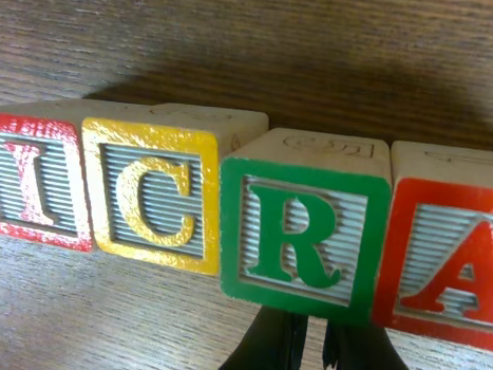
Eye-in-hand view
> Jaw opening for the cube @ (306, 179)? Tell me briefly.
About 3.0 centimeters.
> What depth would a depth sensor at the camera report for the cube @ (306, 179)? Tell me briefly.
6.0 centimeters or so.
